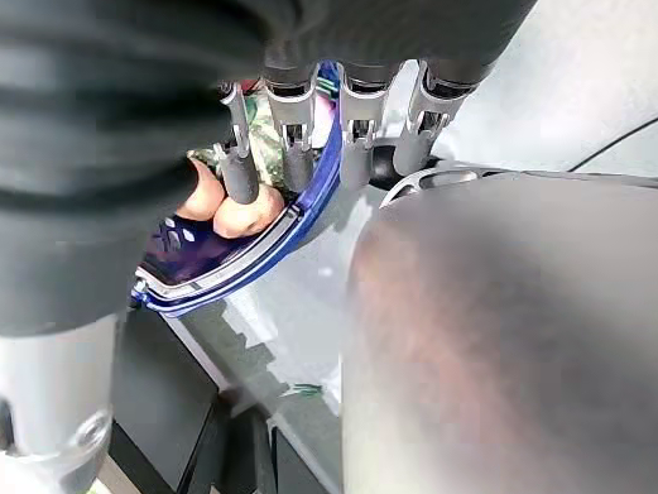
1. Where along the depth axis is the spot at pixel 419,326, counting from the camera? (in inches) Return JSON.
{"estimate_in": 4.0}
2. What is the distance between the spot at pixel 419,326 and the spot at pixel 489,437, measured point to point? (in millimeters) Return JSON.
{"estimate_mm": 31}
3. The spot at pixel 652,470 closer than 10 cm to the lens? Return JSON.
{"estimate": true}
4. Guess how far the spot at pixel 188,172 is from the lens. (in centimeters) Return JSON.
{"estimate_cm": 6.5}
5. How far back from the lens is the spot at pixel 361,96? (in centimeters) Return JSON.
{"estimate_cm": 13.2}
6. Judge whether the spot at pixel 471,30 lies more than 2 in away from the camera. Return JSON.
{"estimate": true}
